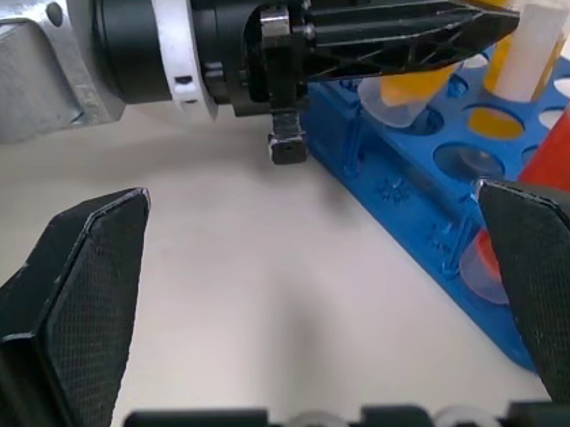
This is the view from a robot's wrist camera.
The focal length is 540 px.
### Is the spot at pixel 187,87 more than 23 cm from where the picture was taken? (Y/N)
N

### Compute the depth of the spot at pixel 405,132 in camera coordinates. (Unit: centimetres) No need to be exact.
22 cm

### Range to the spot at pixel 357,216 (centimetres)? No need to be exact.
25 cm

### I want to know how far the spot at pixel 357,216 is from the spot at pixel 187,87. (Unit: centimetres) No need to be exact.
11 cm

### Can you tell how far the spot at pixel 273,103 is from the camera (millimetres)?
174 mm

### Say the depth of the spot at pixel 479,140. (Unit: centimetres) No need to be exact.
22 cm

